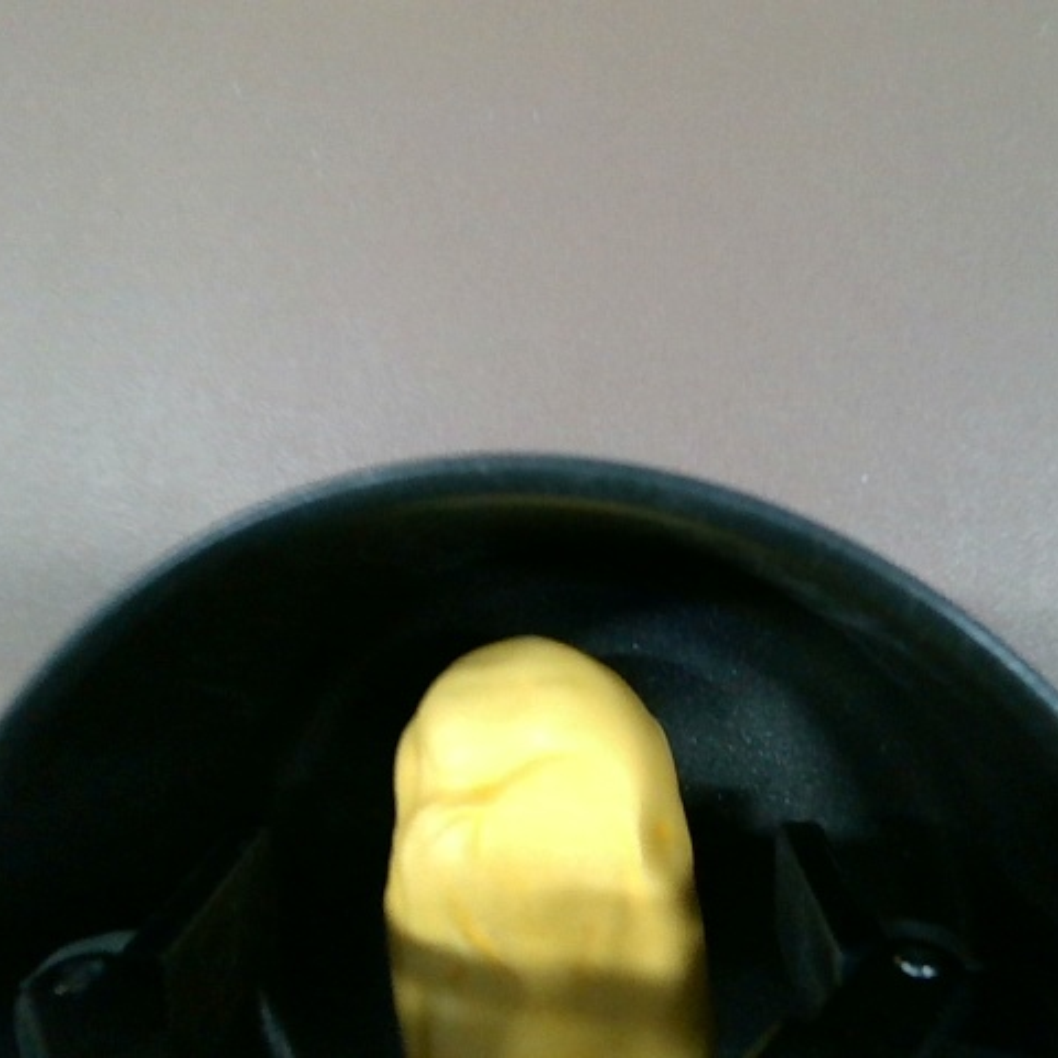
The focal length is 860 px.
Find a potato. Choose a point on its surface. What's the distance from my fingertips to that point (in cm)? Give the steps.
Where the fingertips would meet: pixel (526, 843), depth ~ 16.4 cm
Potato: pixel (532, 816), depth ~ 13.3 cm
Ahead = object depth - fingertip depth = 13.3 - 16.4 = -3.1 cm
Right of the fingertips ~ 0.3 cm
Down from the fingertips ~ -1.5 cm
Straight-line distance = sqrt(ahead**2 + right**2 + down**2) = sqrt((-3.1)**2 + 0.3**2 + (-1.5)**2) = 3.5 cm
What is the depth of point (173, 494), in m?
0.20
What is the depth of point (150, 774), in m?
0.14
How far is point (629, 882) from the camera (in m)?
0.13
